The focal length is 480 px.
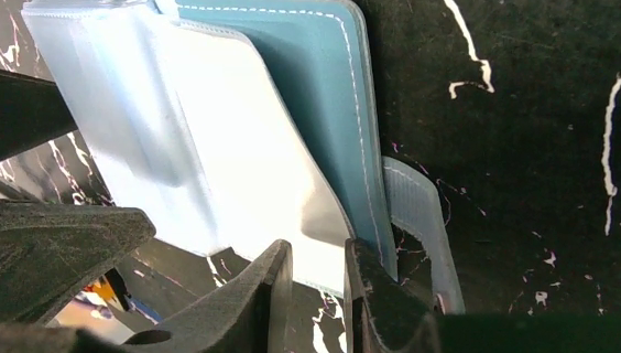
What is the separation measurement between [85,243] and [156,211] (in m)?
0.050

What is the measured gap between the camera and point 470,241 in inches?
4.78

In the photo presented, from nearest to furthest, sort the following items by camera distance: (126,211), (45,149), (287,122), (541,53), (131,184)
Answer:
(541,53)
(287,122)
(126,211)
(131,184)
(45,149)

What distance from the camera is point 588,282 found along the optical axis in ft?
0.344

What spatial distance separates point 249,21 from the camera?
0.125m

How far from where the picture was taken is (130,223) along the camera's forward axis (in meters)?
0.152

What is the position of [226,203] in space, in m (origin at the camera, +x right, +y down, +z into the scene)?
(-0.030, 0.010, 0.175)

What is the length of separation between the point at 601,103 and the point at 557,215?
0.092ft

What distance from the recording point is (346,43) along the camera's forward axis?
0.110 meters

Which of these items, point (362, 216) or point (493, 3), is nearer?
point (493, 3)

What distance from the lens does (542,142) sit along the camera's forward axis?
0.313ft

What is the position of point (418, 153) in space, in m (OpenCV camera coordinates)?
(0.027, -0.006, 0.118)

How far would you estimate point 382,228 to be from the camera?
0.136m

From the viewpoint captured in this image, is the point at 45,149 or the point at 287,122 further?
the point at 45,149

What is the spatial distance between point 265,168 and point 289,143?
0.054 ft

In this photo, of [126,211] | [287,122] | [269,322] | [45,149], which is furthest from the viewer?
[45,149]

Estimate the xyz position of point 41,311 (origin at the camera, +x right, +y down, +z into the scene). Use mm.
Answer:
(-80, 40, 146)

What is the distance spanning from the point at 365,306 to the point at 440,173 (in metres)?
0.043

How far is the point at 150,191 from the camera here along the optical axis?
0.620ft

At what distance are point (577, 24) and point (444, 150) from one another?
0.133ft

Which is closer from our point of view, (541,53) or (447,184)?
(541,53)

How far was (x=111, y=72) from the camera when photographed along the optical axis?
0.161 meters

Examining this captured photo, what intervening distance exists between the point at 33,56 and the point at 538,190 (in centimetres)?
23.6
